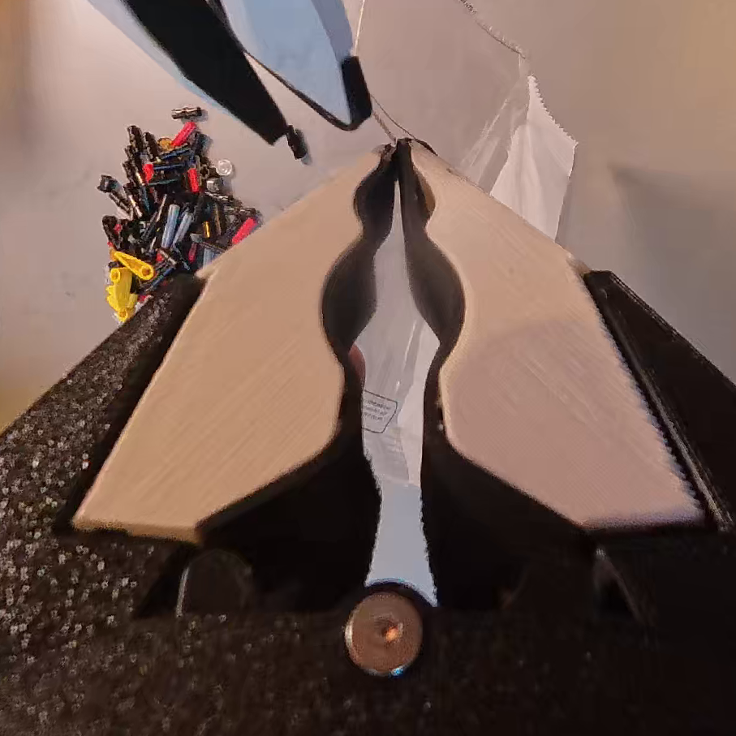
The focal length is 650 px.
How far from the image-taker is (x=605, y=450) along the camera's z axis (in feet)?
0.24

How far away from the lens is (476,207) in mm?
107

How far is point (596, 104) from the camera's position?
0.23 metres

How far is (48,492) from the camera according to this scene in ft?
0.24

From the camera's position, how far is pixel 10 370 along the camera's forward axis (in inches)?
16.39

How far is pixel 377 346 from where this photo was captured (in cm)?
29.9

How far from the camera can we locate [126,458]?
0.08 meters

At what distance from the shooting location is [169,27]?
12.4 centimetres
